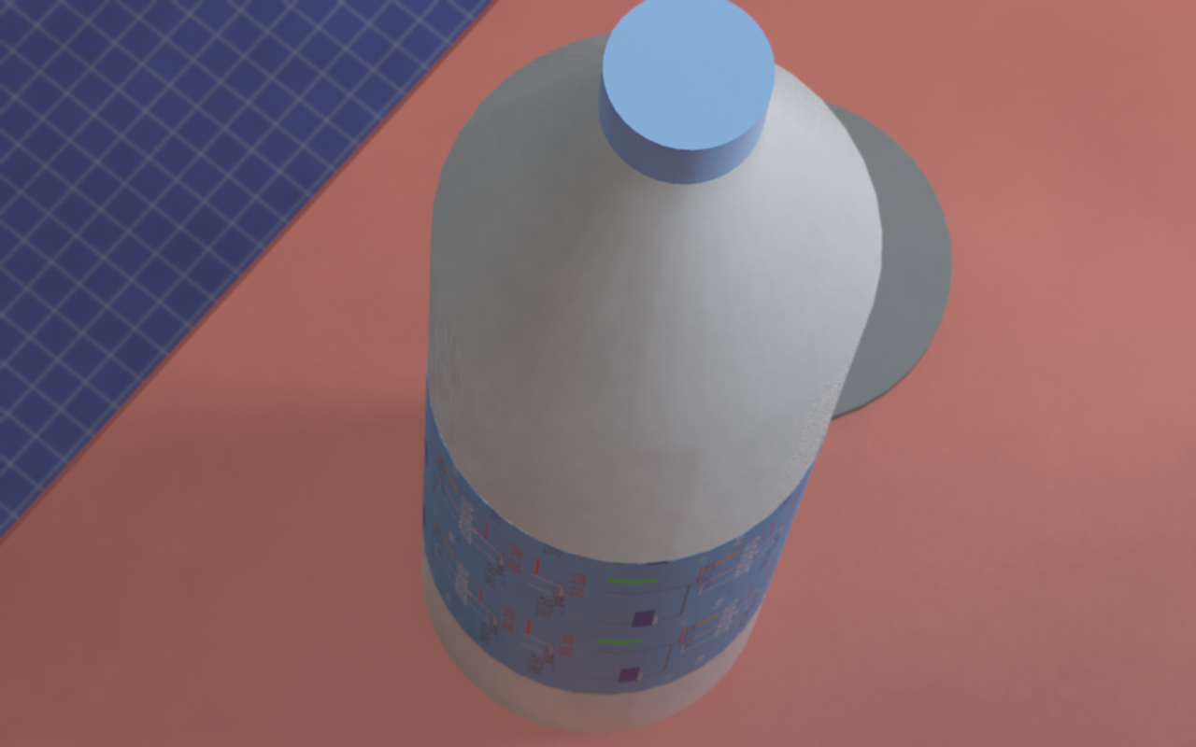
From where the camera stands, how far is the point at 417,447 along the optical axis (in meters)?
0.915

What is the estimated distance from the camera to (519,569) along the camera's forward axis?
774 millimetres

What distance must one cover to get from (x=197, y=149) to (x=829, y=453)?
3.455 feet

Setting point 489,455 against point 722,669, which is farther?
point 722,669

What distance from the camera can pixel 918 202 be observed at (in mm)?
941

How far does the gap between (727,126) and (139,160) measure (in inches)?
52.82

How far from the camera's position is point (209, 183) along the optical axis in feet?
6.300

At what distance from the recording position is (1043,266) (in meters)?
0.941

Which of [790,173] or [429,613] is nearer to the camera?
[790,173]

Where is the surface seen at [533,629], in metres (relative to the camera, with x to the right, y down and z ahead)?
(-0.015, 0.059, 0.813)

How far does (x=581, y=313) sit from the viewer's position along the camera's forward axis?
654mm

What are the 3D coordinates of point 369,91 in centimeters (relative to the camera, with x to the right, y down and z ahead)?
(-12.5, -15.5, 194.3)

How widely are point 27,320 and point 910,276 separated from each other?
1.030 meters

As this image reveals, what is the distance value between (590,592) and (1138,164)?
256 millimetres

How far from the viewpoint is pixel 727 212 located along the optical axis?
2.088 feet

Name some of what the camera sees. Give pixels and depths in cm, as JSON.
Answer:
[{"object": "bottle", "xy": [633, 359], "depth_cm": 65.8}]

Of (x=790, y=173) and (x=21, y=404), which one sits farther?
(x=21, y=404)

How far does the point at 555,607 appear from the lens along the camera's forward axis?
2.587ft
